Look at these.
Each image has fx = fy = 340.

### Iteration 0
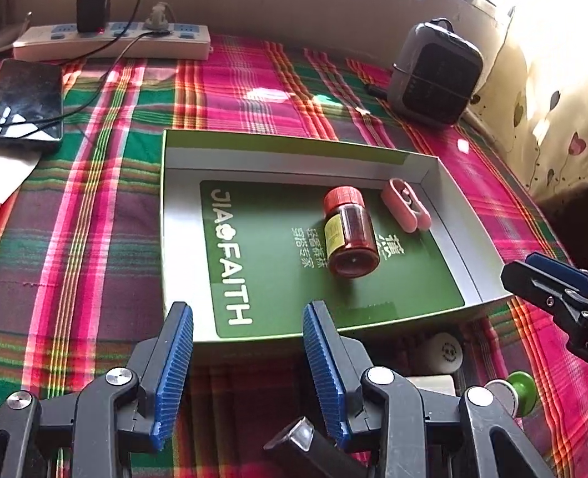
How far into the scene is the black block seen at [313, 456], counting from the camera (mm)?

122 millimetres

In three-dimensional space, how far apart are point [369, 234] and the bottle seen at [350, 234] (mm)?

13 millimetres

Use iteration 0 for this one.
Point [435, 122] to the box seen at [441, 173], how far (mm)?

175 millimetres

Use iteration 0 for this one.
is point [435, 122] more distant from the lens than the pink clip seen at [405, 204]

yep


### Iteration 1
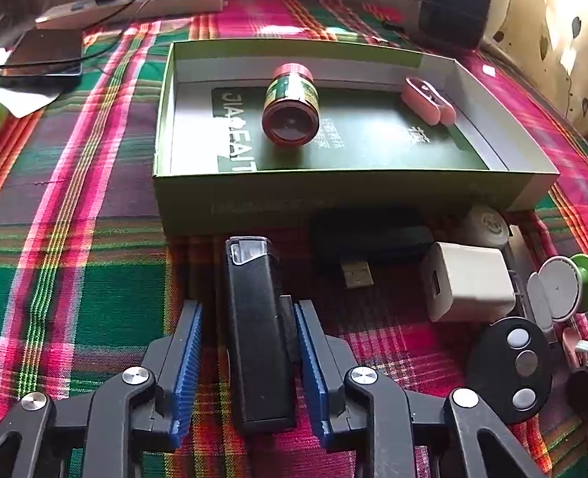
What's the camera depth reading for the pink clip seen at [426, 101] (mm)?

227 millimetres

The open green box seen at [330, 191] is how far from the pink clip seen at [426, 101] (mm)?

147 millimetres

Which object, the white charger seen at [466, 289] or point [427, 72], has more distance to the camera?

point [427, 72]

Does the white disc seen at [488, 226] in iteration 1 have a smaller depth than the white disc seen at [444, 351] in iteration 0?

yep

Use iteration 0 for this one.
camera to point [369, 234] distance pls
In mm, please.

201 millimetres


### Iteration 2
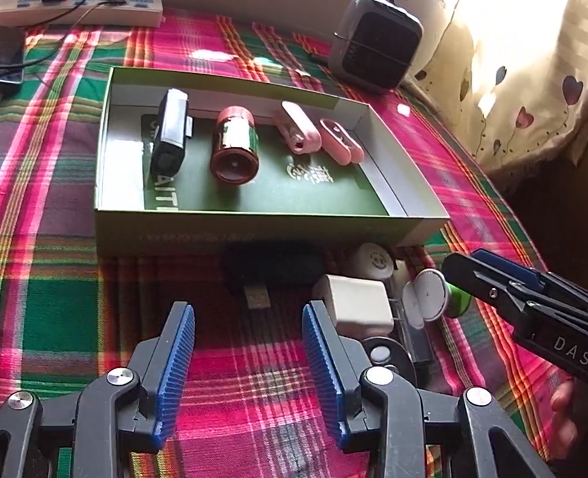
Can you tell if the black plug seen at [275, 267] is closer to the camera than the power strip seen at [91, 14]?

yep

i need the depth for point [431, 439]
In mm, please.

71 millimetres

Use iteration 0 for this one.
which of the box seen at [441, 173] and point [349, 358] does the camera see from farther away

the box seen at [441, 173]

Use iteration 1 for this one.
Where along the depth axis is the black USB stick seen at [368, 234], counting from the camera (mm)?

146 millimetres

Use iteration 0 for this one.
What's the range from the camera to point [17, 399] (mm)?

56 millimetres

